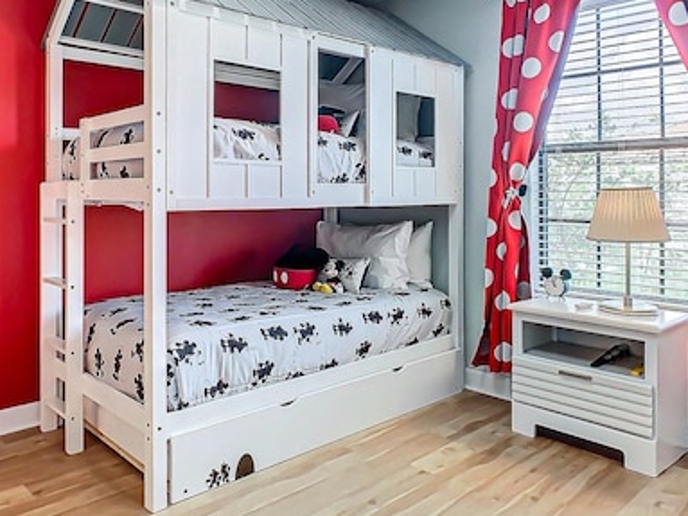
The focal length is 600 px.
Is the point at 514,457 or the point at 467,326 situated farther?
the point at 467,326

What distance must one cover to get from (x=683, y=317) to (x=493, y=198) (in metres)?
1.04

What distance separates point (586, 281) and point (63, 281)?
264cm

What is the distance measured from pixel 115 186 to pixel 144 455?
3.47ft

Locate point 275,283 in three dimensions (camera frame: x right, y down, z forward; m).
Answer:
(-0.41, 0.14, 3.55)

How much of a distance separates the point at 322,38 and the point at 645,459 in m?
2.28

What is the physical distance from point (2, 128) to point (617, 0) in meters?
3.14

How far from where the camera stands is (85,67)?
9.59ft

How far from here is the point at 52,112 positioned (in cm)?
276

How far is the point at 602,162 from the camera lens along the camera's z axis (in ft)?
10.7

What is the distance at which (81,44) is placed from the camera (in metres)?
2.81

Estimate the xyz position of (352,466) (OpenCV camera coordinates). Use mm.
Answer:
(23, 877, 2712)

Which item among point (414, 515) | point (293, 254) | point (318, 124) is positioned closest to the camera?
point (414, 515)

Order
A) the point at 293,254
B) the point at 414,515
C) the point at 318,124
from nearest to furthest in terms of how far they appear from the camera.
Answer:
the point at 414,515 < the point at 318,124 < the point at 293,254

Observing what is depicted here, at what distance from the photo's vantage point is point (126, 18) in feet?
9.60

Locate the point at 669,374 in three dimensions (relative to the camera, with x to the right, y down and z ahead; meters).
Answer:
(1.35, 0.47, 2.82)

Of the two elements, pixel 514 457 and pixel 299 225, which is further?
pixel 299 225

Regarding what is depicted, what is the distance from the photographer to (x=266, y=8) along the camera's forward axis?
8.54 feet

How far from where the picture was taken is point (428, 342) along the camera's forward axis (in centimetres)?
349

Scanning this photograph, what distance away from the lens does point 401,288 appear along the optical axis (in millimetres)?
3553

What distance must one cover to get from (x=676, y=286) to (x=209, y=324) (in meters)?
2.20

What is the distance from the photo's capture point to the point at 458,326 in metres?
3.73

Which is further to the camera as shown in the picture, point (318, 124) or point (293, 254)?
point (293, 254)
